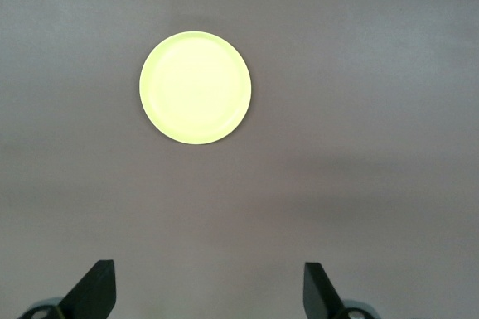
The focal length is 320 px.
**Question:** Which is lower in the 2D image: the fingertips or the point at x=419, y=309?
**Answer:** the point at x=419, y=309

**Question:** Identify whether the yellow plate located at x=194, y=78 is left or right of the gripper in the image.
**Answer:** left

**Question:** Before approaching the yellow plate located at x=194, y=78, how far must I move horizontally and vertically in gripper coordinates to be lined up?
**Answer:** left by 5.3 cm; up by 14.2 cm

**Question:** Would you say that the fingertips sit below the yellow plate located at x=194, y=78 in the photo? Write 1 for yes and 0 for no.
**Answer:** 1

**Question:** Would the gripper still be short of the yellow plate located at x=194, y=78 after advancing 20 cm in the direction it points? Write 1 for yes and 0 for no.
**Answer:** 1

